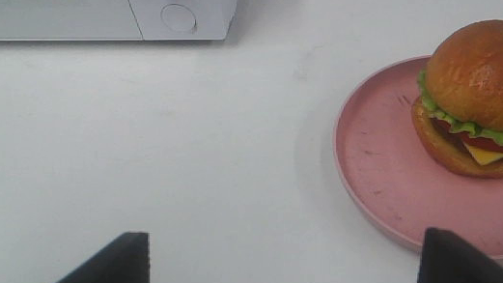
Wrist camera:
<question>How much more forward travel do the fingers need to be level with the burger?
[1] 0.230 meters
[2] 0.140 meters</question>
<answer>[1]</answer>
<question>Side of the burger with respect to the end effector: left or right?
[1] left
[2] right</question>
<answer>[2]</answer>
